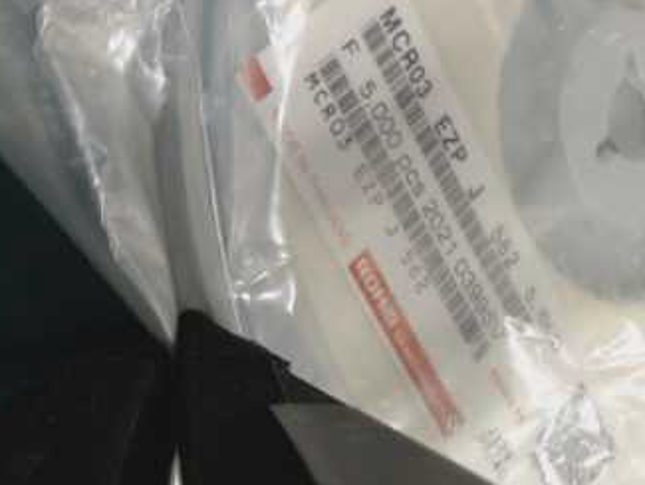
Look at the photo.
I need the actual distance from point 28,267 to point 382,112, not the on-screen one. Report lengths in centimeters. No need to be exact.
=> I get 6 centimeters.
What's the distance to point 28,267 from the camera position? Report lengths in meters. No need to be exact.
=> It's about 0.14 meters away.
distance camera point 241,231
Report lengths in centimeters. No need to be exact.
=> I'd say 16 centimeters.
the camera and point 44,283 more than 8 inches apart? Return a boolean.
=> False
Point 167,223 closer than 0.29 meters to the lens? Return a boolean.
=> True
